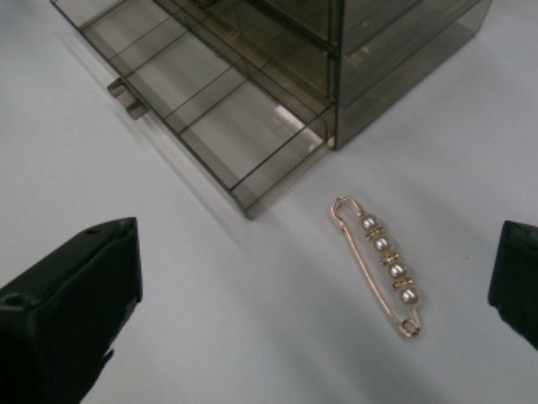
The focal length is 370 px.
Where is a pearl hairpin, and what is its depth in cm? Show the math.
Location: (389, 256)
Opposite edges: (345, 196), (418, 334)
Size in the image = √((418 − 345)² + (334 − 196)²) = 156 px
Physical size ≈ 7.7 cm
Distance from the camera = focal length × physical size ÷ size in the image = 370 × 7.7 ÷ 156 = 18.3 cm
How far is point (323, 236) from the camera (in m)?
0.192
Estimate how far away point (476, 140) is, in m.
0.205
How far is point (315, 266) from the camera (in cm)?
18.5
